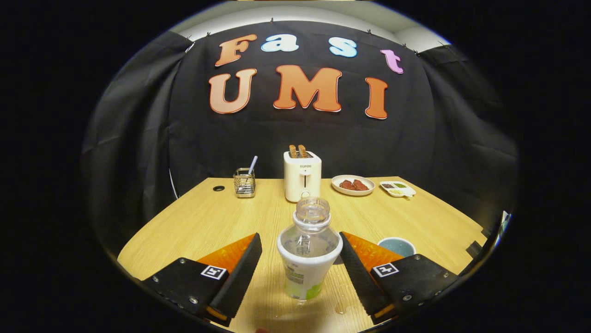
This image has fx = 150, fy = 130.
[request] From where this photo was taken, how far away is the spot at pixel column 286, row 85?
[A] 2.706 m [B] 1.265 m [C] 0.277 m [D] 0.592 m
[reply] [D] 0.592 m
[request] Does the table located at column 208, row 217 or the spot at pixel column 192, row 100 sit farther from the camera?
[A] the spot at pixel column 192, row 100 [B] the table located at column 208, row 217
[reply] [A] the spot at pixel column 192, row 100
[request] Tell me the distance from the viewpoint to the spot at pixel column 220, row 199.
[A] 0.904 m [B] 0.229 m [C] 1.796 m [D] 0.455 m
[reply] [D] 0.455 m
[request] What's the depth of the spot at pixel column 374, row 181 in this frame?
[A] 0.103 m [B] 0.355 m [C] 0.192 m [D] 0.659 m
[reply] [D] 0.659 m
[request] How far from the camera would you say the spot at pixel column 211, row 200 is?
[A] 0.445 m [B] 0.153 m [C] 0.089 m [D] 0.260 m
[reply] [A] 0.445 m
